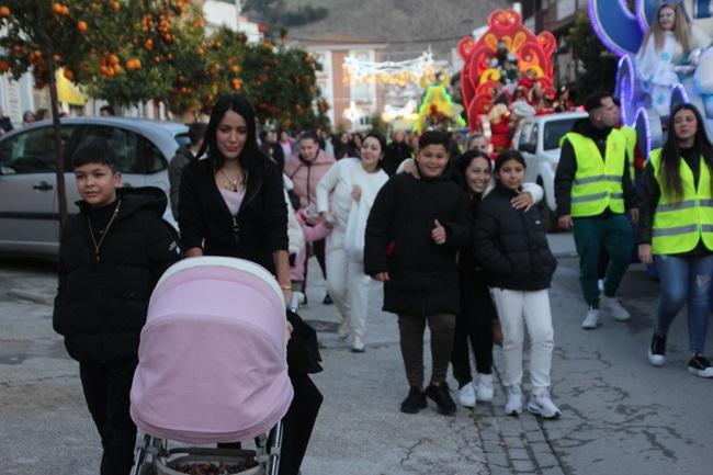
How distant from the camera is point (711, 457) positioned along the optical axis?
5391mm

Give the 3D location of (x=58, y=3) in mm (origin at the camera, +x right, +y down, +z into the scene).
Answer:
(-2646, -2076, 8992)

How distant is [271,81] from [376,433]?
1091 inches

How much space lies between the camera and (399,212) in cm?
628

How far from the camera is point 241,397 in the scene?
3371 millimetres

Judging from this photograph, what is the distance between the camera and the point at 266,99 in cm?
3319

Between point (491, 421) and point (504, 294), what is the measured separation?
0.82 meters

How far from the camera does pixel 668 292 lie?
706 cm

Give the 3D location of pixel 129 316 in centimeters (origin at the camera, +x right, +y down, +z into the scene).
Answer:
(-95, 33, 424)

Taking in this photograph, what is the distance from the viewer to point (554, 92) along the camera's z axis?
824 inches

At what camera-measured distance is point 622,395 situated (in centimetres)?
677

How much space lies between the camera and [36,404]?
6.22 meters

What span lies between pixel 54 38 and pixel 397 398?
16.9 feet

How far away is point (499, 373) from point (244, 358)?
14.7 feet

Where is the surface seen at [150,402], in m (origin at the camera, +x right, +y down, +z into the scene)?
(-0.69, 0.55, 3.41)

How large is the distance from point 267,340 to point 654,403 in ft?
12.6

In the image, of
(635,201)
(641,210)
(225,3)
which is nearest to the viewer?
(641,210)

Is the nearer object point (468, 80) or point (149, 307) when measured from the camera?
point (149, 307)

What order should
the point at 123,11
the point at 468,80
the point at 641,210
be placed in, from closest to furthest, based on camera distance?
1. the point at 641,210
2. the point at 123,11
3. the point at 468,80

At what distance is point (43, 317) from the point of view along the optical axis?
30.0 feet

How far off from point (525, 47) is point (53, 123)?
1542cm

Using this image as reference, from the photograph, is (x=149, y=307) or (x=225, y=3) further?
(x=225, y=3)

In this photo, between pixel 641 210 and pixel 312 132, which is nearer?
pixel 641 210
